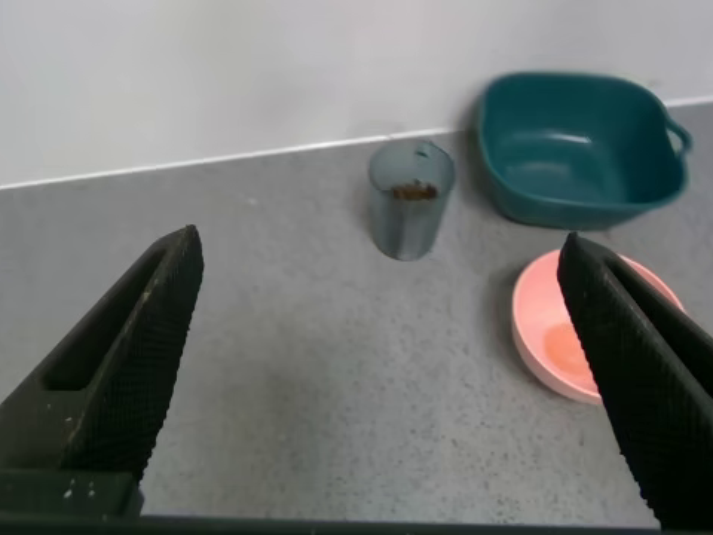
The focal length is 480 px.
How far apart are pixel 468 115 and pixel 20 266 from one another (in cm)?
58.9

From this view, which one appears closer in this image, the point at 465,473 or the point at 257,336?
the point at 465,473

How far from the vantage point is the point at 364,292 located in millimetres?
519

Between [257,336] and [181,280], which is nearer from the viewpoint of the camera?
[181,280]

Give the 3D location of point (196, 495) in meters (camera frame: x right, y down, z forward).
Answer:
(-0.138, 0.197, 0.408)

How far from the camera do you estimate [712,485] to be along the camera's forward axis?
0.237ft

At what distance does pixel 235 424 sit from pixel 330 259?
0.668 ft

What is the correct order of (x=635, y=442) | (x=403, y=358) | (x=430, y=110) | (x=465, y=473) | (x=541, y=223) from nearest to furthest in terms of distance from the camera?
(x=635, y=442) < (x=465, y=473) < (x=403, y=358) < (x=541, y=223) < (x=430, y=110)

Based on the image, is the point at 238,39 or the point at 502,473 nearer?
the point at 502,473

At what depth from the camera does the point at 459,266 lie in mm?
536

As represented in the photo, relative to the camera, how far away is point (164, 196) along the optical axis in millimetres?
602

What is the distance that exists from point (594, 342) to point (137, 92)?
0.574 metres

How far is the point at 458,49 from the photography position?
1.843 ft

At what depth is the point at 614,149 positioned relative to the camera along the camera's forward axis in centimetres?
60.0

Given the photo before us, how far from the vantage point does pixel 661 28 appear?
580 mm

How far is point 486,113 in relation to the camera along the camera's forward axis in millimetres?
575

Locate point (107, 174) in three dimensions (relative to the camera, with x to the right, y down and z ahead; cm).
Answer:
(-33.3, -12.4, 62.6)

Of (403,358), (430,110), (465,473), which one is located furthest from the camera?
(430,110)

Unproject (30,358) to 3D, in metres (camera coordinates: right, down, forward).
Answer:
(-0.338, 0.095, 0.481)

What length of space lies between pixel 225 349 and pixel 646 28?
609mm

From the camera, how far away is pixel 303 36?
518mm

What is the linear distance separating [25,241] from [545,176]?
2.122 feet

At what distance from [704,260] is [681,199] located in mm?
89
